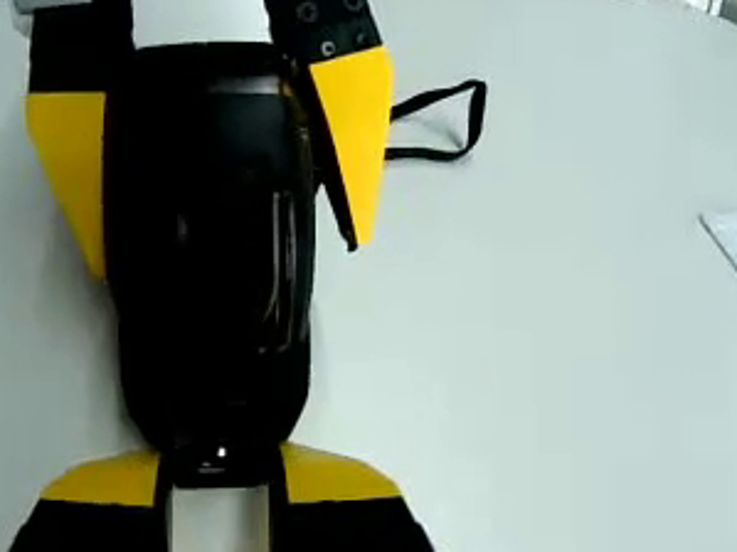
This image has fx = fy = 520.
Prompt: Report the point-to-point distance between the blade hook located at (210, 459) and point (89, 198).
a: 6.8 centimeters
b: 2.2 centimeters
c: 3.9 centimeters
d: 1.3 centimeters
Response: a

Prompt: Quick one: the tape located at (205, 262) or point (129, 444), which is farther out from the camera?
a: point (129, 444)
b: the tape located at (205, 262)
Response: a

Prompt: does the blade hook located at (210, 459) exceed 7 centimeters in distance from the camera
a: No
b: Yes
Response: b

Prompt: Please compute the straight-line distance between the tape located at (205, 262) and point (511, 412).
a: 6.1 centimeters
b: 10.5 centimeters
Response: b

